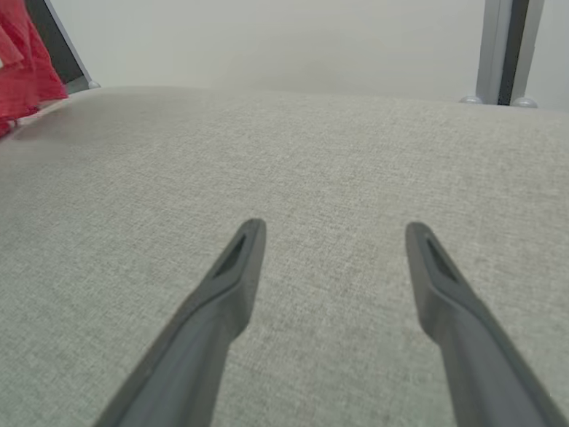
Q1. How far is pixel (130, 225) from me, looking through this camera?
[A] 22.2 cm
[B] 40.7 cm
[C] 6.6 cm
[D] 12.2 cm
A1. [A]

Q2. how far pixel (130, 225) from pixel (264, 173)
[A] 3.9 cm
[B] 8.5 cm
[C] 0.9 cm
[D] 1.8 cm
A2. [B]

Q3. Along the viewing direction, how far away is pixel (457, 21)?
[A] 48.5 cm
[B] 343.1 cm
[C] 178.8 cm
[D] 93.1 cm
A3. [A]

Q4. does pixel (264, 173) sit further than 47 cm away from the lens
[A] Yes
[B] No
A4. [B]

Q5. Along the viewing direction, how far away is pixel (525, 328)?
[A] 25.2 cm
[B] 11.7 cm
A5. [B]

